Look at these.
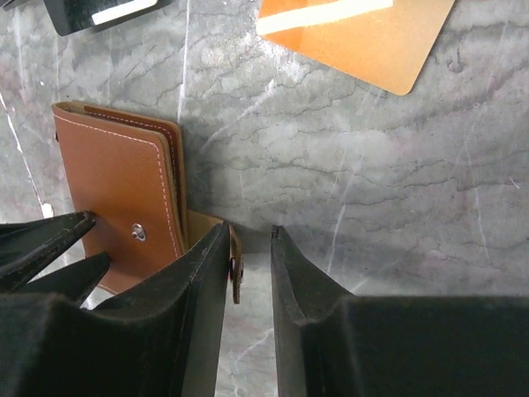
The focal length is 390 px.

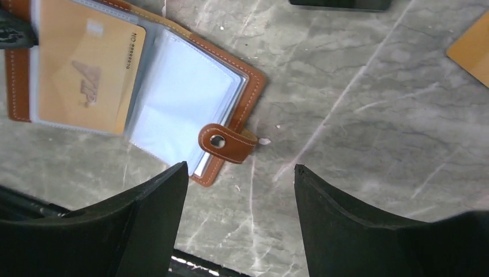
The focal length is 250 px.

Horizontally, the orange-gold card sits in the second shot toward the left.
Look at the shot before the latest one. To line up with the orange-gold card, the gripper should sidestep right.
